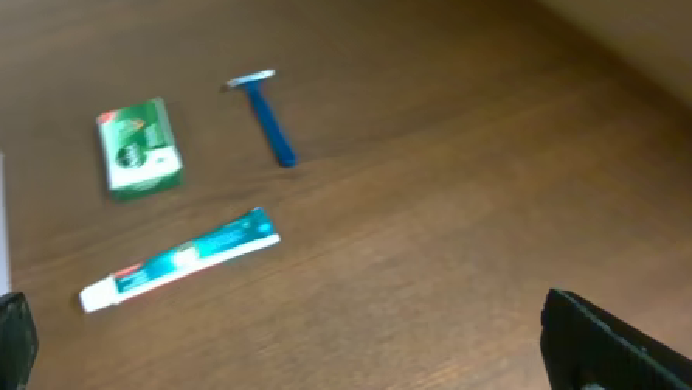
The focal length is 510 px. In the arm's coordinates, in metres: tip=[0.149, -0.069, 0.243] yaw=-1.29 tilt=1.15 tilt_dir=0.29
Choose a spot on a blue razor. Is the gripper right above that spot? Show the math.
Blue razor: at (250, 83)
Spot straight below the gripper: below the picture
Gap right in the picture ≈ -0.033 m
Gap up in the picture ≈ 0.337 m
Picture right, in the arm's axes = (cos(yaw), sin(yaw)) = (cos(-1.29), sin(-1.29)) = (0.277, -0.961)
Picture up, in the arm's axes = (-sin(yaw), cos(yaw)) = (0.961, 0.277)
Move = gap right × picture right + gap up × picture up = -0.033 × (0.277, -0.961) + 0.337 × (0.961, 0.277) = (0.315, 0.125) m
Target = tip + move = (0.149, -0.069) + (0.315, 0.125) = (0.464, 0.056) m
Length of the move = √(0.315² + 0.125²) = 0.339 m
Lined up (within 0.02 m)? 0.339 ≥ 0.02, so no
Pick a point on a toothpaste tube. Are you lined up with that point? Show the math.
Toothpaste tube: at (245, 236)
Spot straight below the gripper: below the picture
Gap right in the picture ≈ -0.029 m
Gap up in the picture ≈ 0.161 m
Picture right, in the arm's axes = (cos(yaw), sin(yaw)) = (cos(-1.29), sin(-1.29)) = (0.277, -0.961)
Picture up, in the arm's axes = (-sin(yaw), cos(yaw)) = (0.961, 0.277)
Move = gap right × picture right + gap up × picture up = -0.029 × (0.277, -0.961) + 0.161 × (0.961, 0.277) = (0.147, 0.072) m
Target = tip + move = (0.149, -0.069) + (0.147, 0.072) = (0.296, 0.003) m
Length of the move = √(0.147² + 0.072²) = 0.164 m
Lined up (within 0.02 m)? 0.164 ≥ 0.02, so no
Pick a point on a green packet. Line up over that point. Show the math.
Green packet: at (143, 159)
Spot straight below the gripper: below the picture
Gap right in the picture ≈ -0.116 m
Gap up in the picture ≈ 0.224 m
Picture right, in the arm's axes = (cos(yaw), sin(yaw)) = (cos(-1.29), sin(-1.29)) = (0.277, -0.961)
Picture up, in the arm's axes = (-sin(yaw), cos(yaw)) = (0.961, 0.277)
Move = gap right × picture right + gap up × picture up = -0.116 × (0.277, -0.961) + 0.224 × (0.961, 0.277) = (0.183, 0.174) m
Target = tip + move = (0.149, -0.069) + (0.183, 0.174) = (0.332, 0.105) m
Length of the move = √(0.183² + 0.174²) = 0.253 m
Lined up to begin with (within 0.02 m)? 0.253 ≥ 0.02, so no
